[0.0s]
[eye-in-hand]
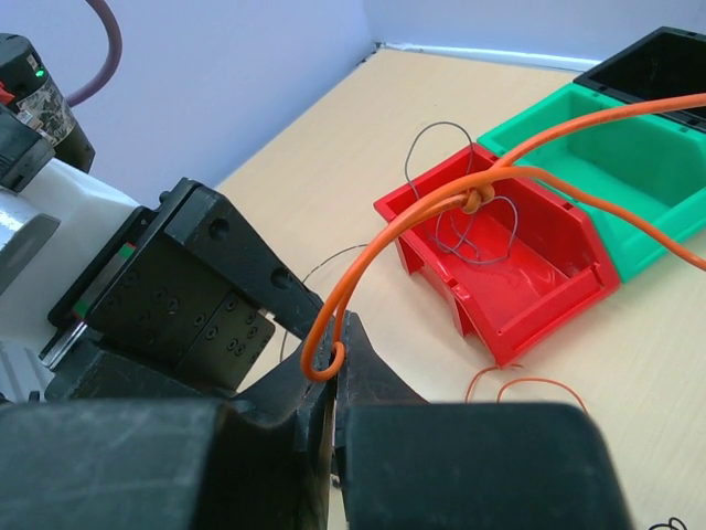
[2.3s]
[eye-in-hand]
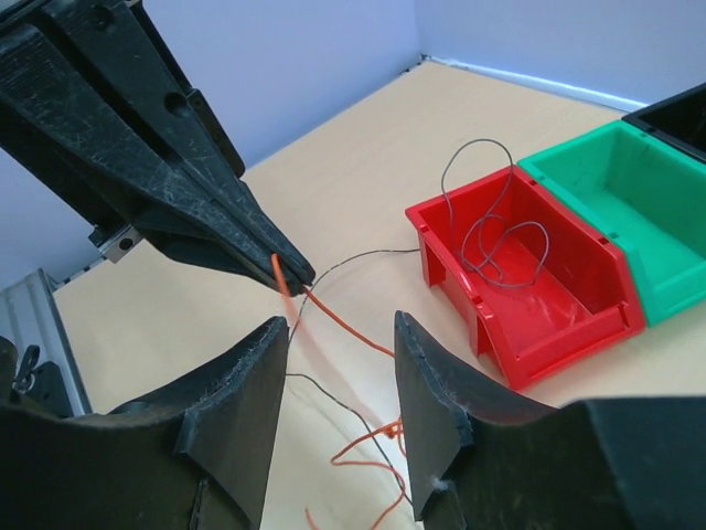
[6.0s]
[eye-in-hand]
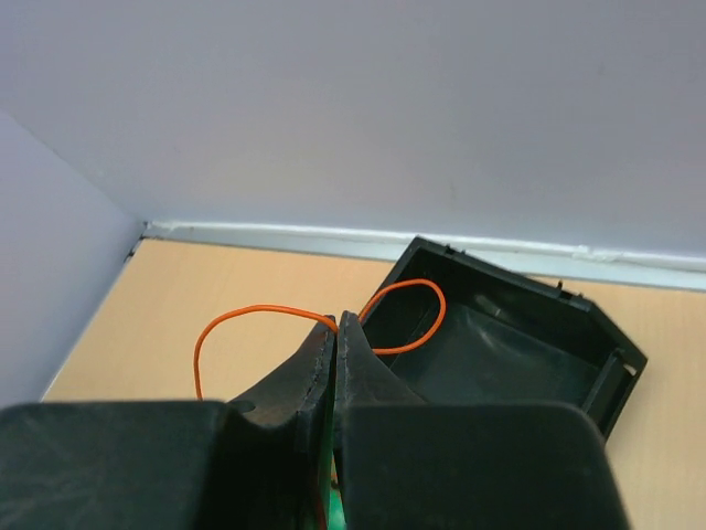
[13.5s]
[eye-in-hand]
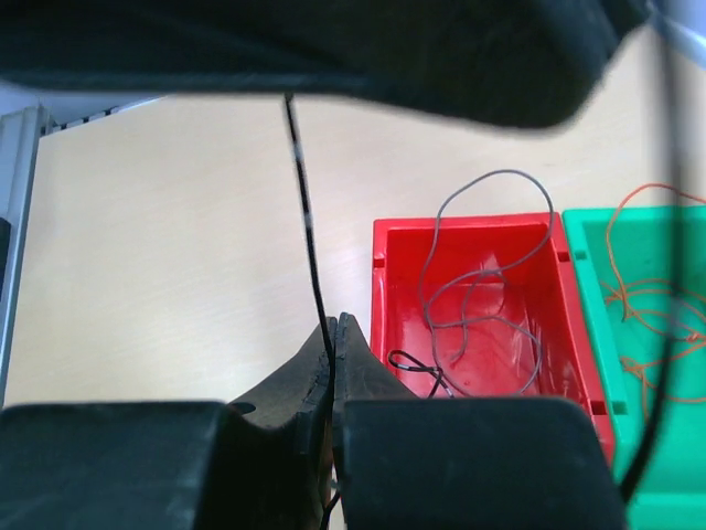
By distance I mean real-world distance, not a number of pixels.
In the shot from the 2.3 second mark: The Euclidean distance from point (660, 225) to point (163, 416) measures 48.9 cm.
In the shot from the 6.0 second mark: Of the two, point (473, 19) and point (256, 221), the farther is point (256, 221).
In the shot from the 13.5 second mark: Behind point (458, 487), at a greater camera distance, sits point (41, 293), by 36.9 cm.
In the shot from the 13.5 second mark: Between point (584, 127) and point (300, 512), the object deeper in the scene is point (584, 127).
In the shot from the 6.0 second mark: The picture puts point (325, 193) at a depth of 44.9 cm.
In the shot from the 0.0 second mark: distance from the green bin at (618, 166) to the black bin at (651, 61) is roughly 12.7 cm
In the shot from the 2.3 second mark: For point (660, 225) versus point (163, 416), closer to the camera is point (163, 416).
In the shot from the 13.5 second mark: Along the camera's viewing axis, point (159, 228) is 41.9 cm out.
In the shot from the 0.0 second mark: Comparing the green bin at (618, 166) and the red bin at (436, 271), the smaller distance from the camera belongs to the red bin.
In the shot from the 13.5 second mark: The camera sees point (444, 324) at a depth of 32.1 cm.
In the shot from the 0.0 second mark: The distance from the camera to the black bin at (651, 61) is 44.9 cm.
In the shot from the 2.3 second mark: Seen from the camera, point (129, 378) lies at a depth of 44.5 cm.
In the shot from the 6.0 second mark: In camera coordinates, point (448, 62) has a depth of 27.3 cm.
